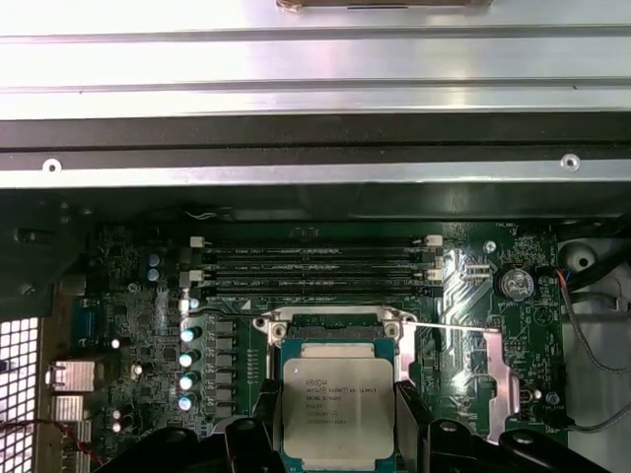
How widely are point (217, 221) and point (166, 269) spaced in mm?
45

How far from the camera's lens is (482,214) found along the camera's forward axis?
23.3 centimetres

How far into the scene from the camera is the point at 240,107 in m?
0.28

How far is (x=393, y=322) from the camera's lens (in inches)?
9.48

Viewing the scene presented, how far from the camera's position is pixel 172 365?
24.6 cm

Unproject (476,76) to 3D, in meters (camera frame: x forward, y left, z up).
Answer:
(0.277, -0.115, 0.118)

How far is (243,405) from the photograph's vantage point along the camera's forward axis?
0.24m

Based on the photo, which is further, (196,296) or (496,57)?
(496,57)

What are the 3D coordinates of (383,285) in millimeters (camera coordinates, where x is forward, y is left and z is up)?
(245, -42, -28)

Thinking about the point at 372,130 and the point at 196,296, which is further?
the point at 196,296

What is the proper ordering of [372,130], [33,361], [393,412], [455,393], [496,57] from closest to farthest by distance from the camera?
[372,130]
[393,412]
[33,361]
[455,393]
[496,57]

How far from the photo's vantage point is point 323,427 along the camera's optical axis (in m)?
0.15

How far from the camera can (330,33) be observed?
28.1 cm

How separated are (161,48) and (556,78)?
0.29 meters

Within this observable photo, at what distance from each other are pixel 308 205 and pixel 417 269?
8.3cm

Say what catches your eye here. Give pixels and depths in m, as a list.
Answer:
- cpu [337,402]: 0.148 m

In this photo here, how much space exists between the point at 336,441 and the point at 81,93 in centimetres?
29.0

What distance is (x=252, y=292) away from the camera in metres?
0.25
